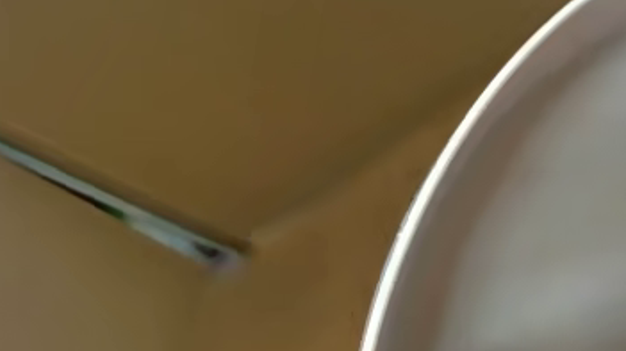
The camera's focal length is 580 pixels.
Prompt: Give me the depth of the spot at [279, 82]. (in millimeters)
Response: The spot at [279, 82] sits about 652 mm away.

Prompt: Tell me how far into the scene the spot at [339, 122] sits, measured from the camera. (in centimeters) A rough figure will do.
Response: I'd estimate 68 cm.

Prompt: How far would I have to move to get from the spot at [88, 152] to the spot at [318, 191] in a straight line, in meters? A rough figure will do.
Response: approx 0.30 m

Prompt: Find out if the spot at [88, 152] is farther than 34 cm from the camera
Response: yes

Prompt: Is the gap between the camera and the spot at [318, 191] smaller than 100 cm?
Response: yes

